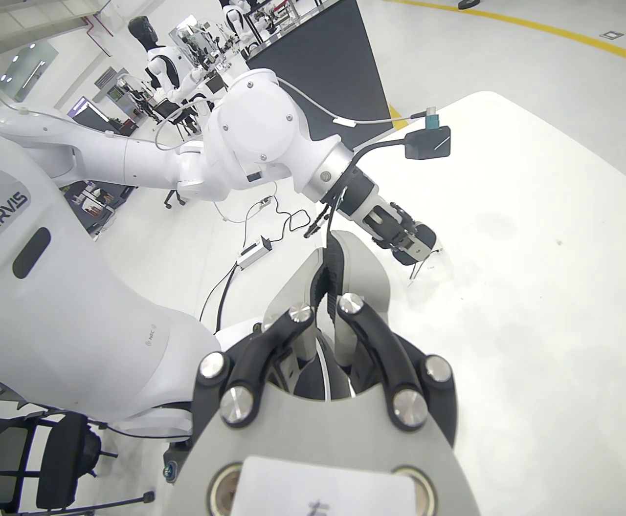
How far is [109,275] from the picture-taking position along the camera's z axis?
0.37 metres

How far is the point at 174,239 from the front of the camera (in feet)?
8.39

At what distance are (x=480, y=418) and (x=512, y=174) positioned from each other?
45.9 centimetres

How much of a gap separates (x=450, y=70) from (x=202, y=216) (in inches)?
109.42

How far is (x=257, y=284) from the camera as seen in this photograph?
5.394 ft

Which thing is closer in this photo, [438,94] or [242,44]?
[438,94]

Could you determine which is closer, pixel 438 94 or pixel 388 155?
pixel 388 155

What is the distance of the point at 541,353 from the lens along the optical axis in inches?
12.44

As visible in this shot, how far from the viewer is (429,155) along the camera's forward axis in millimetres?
256

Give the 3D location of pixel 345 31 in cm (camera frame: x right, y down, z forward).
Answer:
(13.5, -128.8, 136.2)

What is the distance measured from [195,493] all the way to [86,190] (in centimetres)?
580.2

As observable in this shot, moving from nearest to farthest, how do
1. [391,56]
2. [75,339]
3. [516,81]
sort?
[75,339]
[516,81]
[391,56]

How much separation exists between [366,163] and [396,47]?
3.10 meters

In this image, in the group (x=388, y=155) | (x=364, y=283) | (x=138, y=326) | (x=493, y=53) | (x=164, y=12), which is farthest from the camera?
(x=164, y=12)

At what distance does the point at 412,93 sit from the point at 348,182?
2378 mm

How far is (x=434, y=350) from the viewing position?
0.38 meters

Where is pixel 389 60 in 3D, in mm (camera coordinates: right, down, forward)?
(772, -2147, 2671)

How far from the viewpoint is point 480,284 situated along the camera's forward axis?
1.313 ft

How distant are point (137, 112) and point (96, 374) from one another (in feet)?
21.08

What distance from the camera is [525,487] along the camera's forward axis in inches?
9.81

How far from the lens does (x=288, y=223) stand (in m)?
1.89

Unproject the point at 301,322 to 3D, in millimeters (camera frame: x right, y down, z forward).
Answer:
(-7, 27, 83)

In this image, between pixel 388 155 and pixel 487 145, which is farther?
pixel 388 155
